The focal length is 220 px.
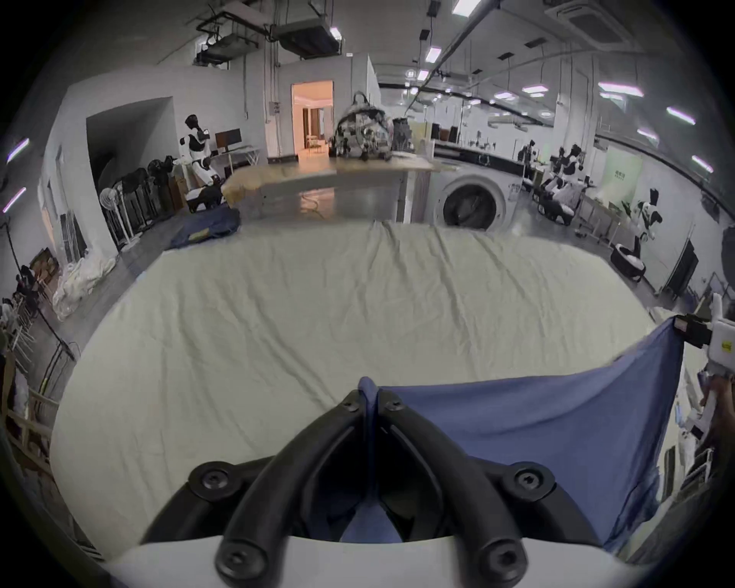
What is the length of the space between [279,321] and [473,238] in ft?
2.122

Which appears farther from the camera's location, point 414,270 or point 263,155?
point 263,155

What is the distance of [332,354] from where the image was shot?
0.336 metres

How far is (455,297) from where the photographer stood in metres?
0.447

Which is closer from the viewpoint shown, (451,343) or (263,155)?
(451,343)

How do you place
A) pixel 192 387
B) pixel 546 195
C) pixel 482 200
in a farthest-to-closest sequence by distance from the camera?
pixel 546 195 > pixel 482 200 > pixel 192 387

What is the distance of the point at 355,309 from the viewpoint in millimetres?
412

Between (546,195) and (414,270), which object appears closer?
(414,270)

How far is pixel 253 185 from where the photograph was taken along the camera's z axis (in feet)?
1.889

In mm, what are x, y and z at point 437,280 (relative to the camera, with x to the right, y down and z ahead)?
(161, -34, 489)

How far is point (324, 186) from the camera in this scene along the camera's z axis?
745 mm

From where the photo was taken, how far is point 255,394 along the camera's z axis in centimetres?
27.0

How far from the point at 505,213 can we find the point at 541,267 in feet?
2.576

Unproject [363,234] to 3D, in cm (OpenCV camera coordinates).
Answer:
(-1.4, -18.2, 64.3)

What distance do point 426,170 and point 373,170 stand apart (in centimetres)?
25.6

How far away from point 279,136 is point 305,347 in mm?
6578

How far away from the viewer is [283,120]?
4352 millimetres

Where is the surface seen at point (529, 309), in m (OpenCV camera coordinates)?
(0.379, 0.034, 0.422)

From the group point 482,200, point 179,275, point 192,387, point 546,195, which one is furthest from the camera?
point 546,195

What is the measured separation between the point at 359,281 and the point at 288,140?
251.56 inches

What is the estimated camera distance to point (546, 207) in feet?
9.526

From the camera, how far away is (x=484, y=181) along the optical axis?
1.028m

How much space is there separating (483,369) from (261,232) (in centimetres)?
70.4
